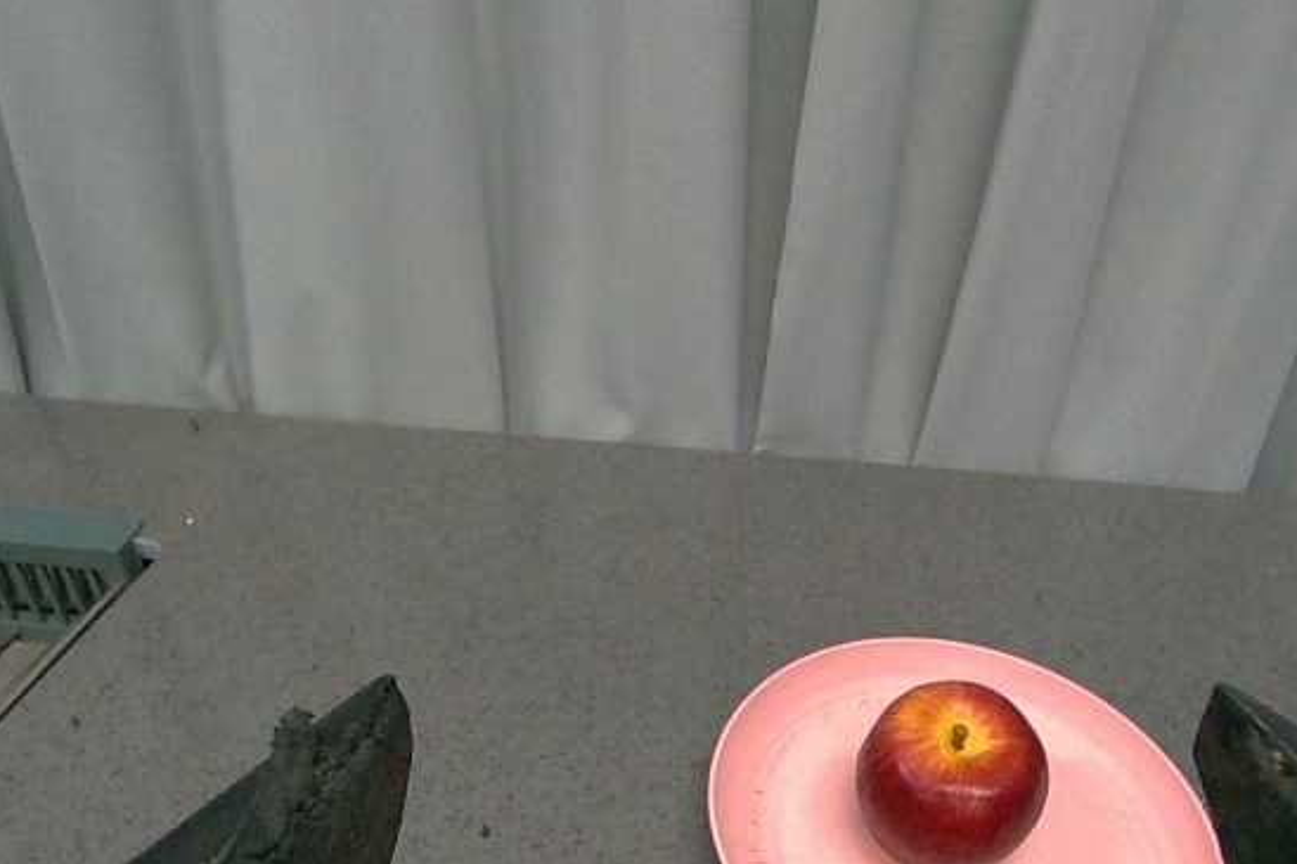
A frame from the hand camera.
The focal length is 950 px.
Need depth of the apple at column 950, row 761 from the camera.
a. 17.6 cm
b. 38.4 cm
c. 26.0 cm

b

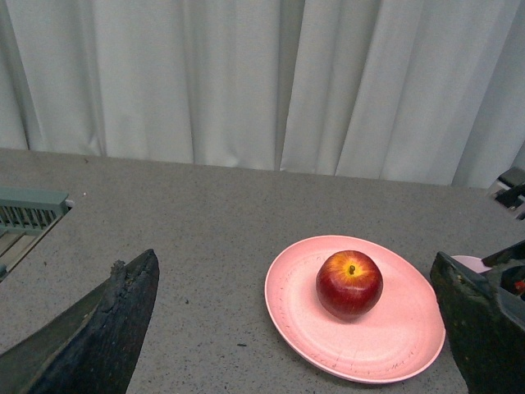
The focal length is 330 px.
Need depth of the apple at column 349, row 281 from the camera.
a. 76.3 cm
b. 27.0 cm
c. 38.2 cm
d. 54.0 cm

c

